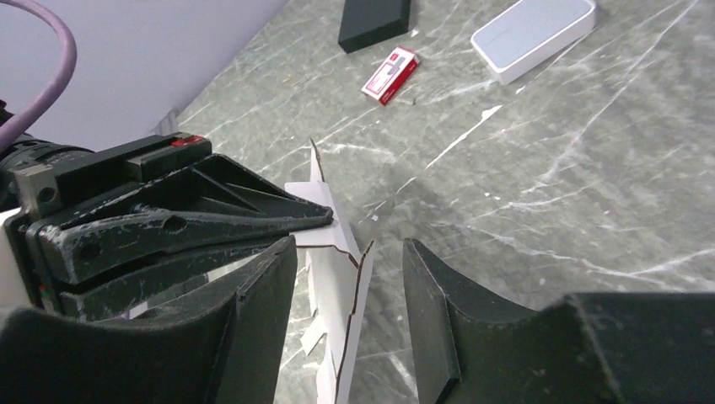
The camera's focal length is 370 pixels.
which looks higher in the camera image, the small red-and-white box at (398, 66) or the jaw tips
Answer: The small red-and-white box at (398, 66)
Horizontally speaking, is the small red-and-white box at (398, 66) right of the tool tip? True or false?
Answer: True
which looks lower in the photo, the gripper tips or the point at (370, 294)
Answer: The point at (370, 294)
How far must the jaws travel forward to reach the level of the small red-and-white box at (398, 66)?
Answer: 13.3 inches
